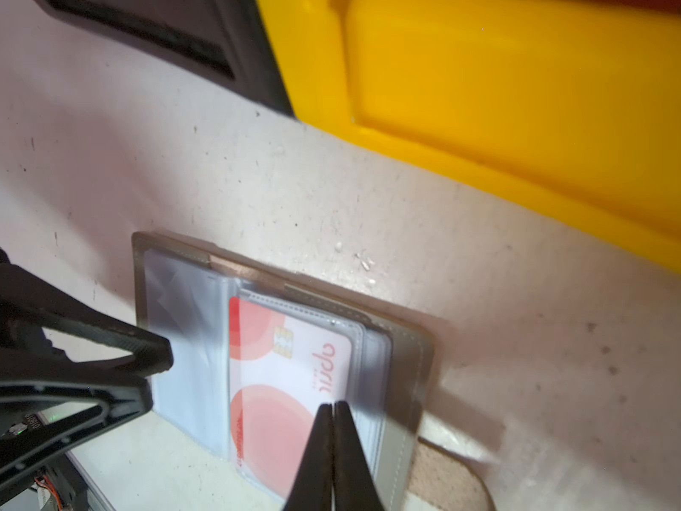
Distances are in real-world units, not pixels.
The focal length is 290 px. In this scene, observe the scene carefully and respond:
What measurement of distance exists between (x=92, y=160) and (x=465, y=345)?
21.4 centimetres

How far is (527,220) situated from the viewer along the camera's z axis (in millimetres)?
76

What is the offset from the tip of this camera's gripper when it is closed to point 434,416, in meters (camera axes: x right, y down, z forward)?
(0.035, 0.001, 0.003)

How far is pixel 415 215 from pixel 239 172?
0.235ft

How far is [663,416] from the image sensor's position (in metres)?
0.071

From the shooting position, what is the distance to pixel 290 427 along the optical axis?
4.62 inches

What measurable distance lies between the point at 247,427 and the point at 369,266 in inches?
3.64

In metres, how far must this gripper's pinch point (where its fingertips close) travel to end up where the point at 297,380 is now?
0.021

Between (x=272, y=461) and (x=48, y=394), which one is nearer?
(x=48, y=394)

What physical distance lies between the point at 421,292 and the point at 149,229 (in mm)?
143

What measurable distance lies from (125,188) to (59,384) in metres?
0.098

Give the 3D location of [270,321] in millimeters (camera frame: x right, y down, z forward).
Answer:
(-27, 24, 110)

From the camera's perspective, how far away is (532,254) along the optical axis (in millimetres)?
77

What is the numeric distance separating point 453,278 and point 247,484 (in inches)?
6.18

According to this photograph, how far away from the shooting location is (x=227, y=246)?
126mm

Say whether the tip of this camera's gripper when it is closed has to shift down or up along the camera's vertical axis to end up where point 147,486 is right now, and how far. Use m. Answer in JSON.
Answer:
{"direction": "down", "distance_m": 0.119}

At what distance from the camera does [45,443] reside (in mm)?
103

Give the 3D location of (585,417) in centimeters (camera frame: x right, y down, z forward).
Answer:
(6.6, 4.1, 7.8)

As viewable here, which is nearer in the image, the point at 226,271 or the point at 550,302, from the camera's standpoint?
the point at 550,302

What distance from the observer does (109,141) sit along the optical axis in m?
0.152

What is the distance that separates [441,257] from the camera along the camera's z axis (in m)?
0.087

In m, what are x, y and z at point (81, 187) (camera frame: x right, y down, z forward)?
(-0.164, -0.040, 0.177)

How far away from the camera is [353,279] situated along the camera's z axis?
102 mm

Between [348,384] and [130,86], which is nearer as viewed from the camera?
[348,384]

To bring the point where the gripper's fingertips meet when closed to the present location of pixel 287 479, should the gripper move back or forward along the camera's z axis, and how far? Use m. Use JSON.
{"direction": "forward", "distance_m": 0.031}

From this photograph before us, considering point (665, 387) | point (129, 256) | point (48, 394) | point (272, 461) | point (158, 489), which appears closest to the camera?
point (665, 387)

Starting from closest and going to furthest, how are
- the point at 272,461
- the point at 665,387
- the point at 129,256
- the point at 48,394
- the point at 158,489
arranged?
the point at 665,387
the point at 48,394
the point at 272,461
the point at 129,256
the point at 158,489
